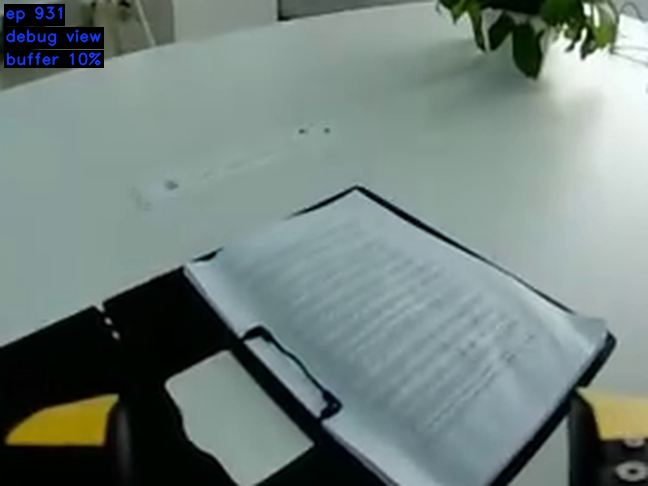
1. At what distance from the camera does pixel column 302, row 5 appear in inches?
138.2 inches.
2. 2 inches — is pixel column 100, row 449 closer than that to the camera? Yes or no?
No.
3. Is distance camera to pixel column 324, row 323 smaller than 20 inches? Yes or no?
Yes.
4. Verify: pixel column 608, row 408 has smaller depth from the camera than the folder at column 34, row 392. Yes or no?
Yes.
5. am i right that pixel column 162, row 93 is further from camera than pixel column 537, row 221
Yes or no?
Yes.
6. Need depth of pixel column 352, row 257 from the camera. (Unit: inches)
17.5 inches.
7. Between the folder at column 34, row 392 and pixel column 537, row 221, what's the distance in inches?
19.8 inches.
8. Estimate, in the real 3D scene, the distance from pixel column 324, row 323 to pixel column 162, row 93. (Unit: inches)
22.9 inches.
